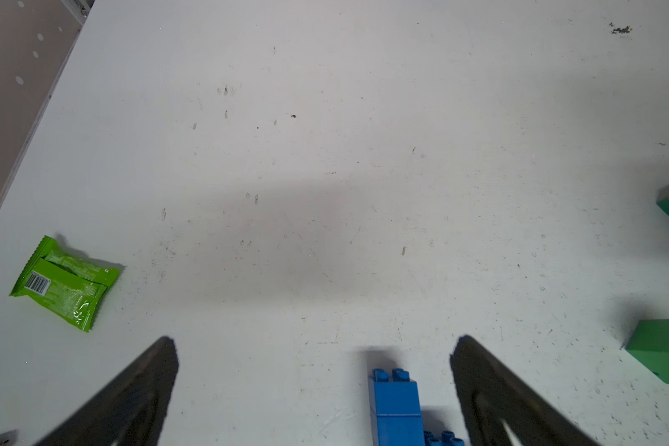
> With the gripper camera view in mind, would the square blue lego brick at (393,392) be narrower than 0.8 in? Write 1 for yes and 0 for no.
0
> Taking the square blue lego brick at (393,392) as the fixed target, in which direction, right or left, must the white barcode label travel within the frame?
right
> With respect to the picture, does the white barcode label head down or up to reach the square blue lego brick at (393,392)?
down
